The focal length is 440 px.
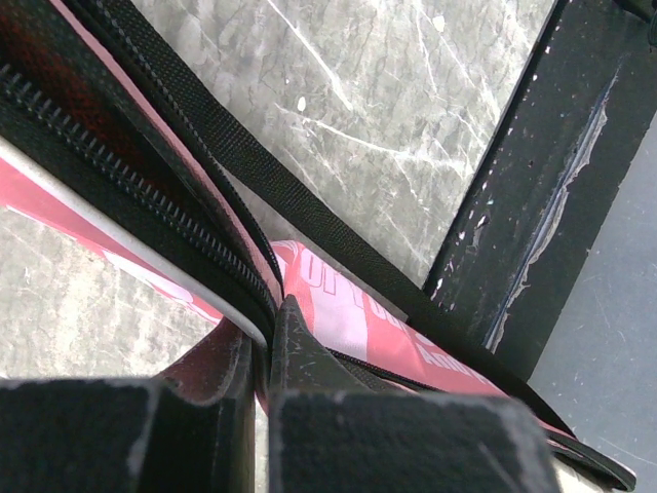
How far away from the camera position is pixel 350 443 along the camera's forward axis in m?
0.032

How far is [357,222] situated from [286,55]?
0.111 metres

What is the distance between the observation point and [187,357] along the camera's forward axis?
0.288ft

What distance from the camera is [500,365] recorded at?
35.1 cm

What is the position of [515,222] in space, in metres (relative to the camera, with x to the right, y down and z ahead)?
(0.138, -0.018, 0.339)

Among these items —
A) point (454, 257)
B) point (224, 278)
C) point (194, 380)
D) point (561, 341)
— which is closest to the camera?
point (194, 380)

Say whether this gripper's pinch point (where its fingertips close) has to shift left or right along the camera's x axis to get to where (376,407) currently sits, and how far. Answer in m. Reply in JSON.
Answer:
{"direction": "right", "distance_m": 0.023}

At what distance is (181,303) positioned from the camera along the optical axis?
0.263 metres

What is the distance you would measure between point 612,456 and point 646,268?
176 millimetres

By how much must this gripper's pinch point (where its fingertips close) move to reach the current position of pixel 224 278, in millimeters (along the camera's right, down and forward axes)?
(-5, -11, -47)

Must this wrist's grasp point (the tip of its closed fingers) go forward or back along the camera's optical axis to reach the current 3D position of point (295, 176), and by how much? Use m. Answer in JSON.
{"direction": "forward", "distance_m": 0.127}

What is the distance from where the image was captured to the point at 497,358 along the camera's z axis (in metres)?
0.351

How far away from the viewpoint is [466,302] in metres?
0.338

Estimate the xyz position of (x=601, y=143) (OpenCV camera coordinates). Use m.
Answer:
(0.205, -0.078, 0.351)

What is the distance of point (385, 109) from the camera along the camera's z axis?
28.8 cm

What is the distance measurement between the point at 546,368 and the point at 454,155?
0.643 ft

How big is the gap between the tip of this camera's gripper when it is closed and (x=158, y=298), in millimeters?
138

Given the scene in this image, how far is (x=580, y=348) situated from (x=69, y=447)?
1.403 ft

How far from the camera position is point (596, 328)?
15.25 inches

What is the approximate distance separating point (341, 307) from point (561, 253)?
0.197 metres

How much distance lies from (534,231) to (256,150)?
220 mm

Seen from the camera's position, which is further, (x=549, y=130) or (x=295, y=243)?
(x=549, y=130)

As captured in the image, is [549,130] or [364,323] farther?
[549,130]

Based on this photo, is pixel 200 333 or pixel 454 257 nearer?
pixel 200 333

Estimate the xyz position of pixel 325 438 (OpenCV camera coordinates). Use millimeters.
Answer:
(0, 14, 32)

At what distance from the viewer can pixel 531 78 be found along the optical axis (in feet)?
1.061

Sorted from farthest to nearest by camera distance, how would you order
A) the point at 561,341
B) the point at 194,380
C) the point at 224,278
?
the point at 561,341
the point at 224,278
the point at 194,380
